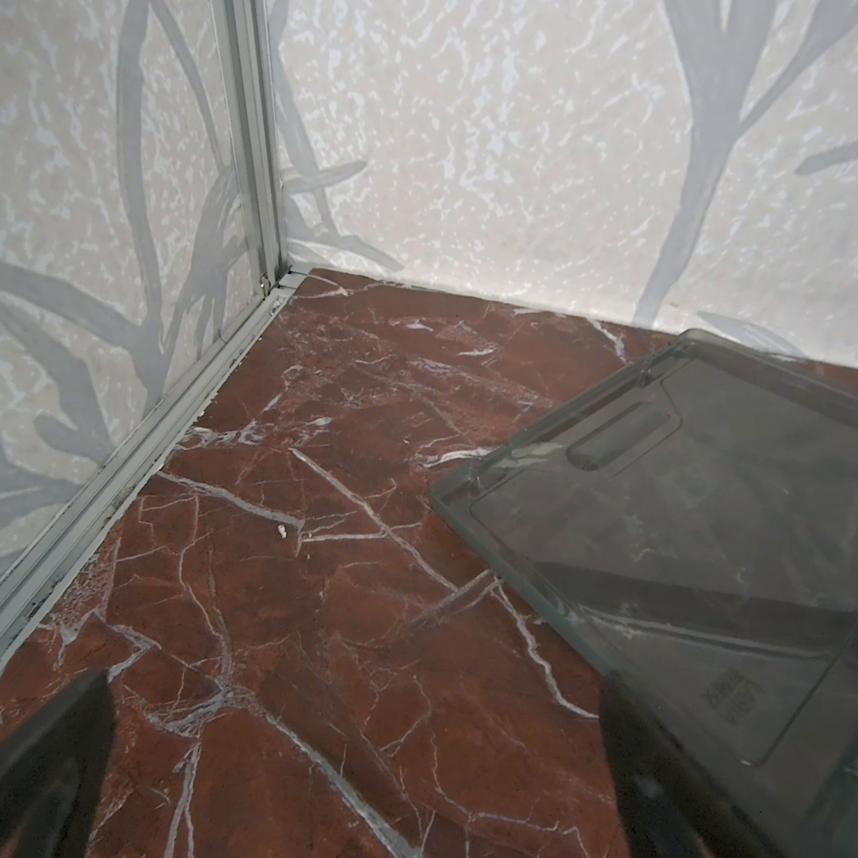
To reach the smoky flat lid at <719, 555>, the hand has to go right.
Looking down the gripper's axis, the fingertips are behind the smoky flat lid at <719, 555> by 15.6 centimeters.
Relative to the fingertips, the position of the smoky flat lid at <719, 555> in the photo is higher.
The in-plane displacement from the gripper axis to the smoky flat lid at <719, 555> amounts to 21.2 centimeters to the right and 10.1 centimeters down.
